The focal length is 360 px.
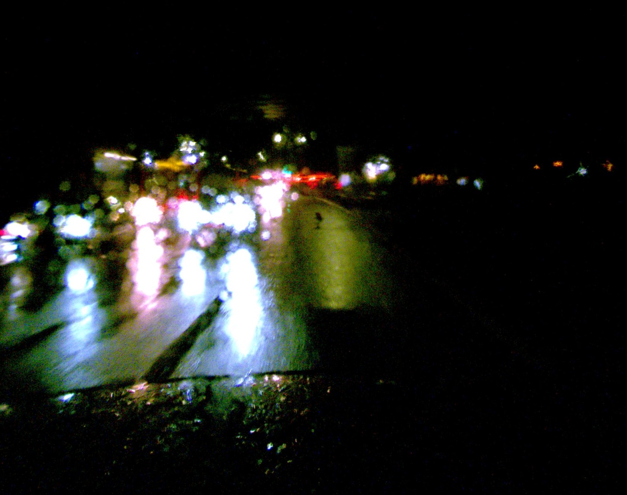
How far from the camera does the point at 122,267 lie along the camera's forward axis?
27.2ft

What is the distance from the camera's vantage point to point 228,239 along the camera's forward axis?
418 inches

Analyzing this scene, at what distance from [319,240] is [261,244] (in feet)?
5.56

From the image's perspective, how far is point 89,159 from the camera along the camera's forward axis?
17911 mm

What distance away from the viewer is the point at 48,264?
356 inches

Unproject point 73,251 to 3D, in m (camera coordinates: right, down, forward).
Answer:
(-5.90, 0.05, 9.28)

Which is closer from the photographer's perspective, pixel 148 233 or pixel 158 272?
pixel 158 272

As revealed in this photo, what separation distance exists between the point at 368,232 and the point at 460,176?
58378mm

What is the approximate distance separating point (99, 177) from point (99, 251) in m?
10.5

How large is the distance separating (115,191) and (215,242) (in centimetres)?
1326

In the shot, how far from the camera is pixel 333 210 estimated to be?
22.4 metres

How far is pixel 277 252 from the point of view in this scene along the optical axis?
924 cm

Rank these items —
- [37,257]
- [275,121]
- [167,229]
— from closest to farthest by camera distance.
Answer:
1. [37,257]
2. [167,229]
3. [275,121]

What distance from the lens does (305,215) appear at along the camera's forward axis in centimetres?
1909

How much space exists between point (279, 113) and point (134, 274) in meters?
11.4

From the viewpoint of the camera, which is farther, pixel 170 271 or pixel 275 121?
pixel 275 121

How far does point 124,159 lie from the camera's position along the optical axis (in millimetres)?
21021

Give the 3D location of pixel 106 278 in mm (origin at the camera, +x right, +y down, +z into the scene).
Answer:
(-4064, 560, 7484)

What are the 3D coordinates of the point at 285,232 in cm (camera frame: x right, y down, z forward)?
(-103, -57, 1301)

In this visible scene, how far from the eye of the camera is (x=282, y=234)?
494 inches

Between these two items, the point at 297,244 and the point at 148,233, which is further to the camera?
the point at 148,233

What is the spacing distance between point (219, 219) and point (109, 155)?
11901mm

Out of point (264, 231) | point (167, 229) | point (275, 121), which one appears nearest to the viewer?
point (264, 231)
